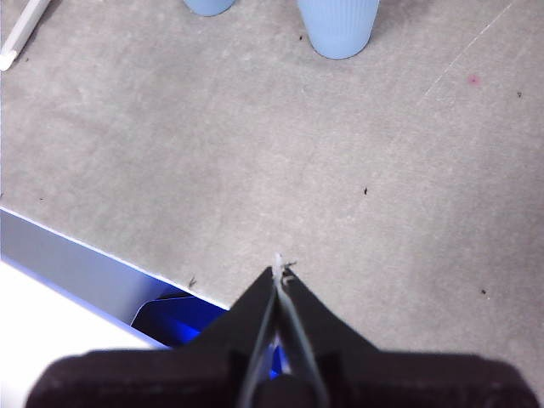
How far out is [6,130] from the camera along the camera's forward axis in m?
0.399

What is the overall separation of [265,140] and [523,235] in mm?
217

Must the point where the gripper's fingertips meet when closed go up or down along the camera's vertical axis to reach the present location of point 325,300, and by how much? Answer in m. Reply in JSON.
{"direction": "down", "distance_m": 0.051}

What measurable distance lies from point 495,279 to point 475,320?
0.034 meters

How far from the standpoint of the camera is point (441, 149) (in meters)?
0.313

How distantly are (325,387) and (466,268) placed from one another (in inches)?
10.02

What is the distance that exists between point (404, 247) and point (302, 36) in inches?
8.59

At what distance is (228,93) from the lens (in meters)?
0.364

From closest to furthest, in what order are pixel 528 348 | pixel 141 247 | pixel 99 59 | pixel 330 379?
pixel 330 379
pixel 528 348
pixel 141 247
pixel 99 59

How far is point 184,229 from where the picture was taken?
336 millimetres

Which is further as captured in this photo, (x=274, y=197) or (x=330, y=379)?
(x=274, y=197)

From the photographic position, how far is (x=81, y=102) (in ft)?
1.285

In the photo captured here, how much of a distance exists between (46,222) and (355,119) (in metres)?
0.301

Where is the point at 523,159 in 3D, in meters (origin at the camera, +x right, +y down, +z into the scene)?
(0.190, -0.034, 0.300)

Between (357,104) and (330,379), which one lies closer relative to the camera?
(330,379)

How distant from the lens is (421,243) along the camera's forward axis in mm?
297

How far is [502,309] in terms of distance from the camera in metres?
0.275

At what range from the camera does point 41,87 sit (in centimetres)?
40.6

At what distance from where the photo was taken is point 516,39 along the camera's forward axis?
326 mm

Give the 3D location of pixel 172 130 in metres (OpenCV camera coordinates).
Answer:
(-0.100, -0.069, 0.364)

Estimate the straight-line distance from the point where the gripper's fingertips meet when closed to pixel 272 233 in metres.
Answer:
0.188

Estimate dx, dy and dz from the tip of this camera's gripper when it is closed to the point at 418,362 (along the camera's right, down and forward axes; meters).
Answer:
(0.021, -0.002, -0.077)

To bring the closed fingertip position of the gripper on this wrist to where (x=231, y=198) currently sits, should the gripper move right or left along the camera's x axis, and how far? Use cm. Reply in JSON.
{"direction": "left", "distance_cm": 4.1}

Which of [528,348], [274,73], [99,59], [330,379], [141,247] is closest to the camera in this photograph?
[330,379]

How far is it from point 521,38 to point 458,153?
11.8 cm

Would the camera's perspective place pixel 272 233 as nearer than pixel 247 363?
No

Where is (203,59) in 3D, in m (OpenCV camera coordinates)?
(-0.074, -0.142, 0.379)
